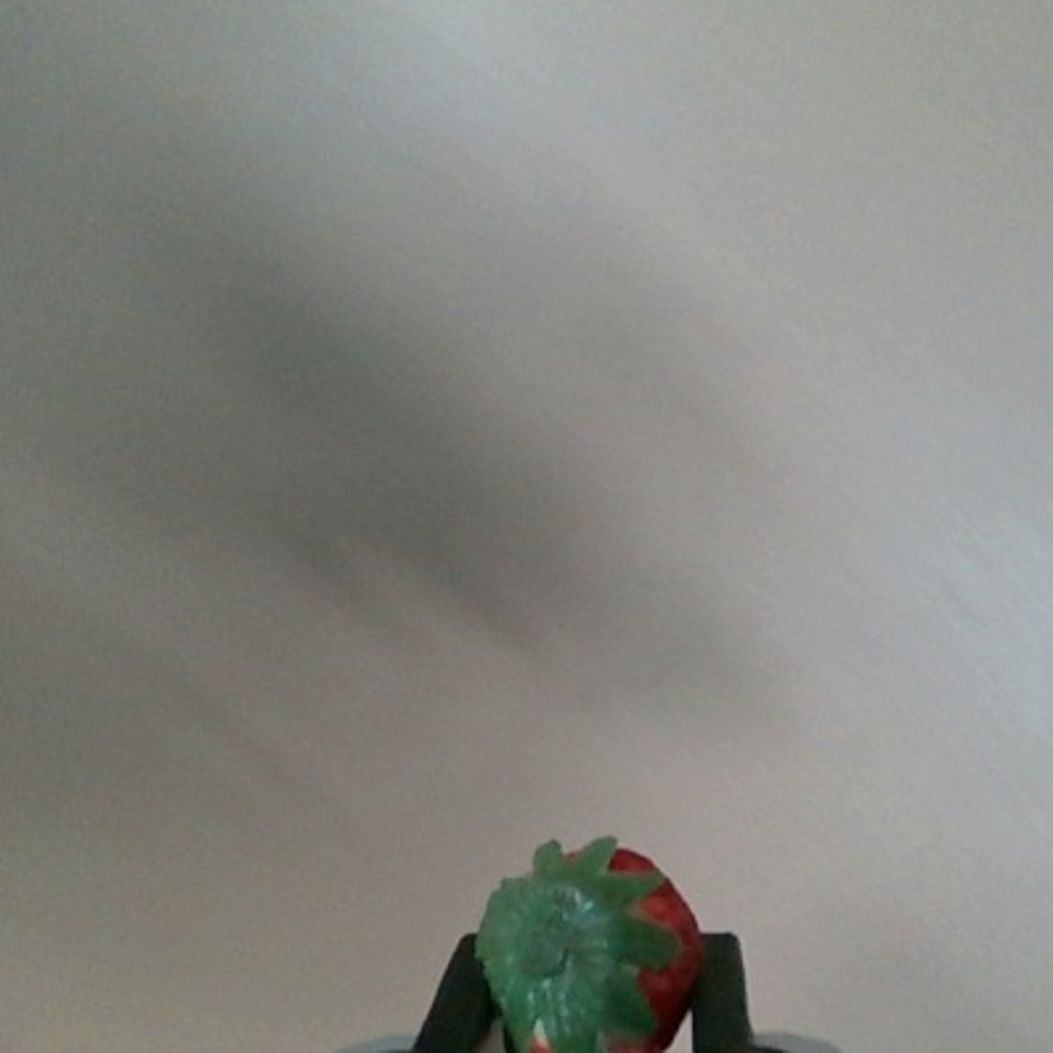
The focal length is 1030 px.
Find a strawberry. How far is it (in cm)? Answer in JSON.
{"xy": [592, 937], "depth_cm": 13.6}
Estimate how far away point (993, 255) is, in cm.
26.0
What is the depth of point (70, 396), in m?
0.292
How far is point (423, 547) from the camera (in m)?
0.289
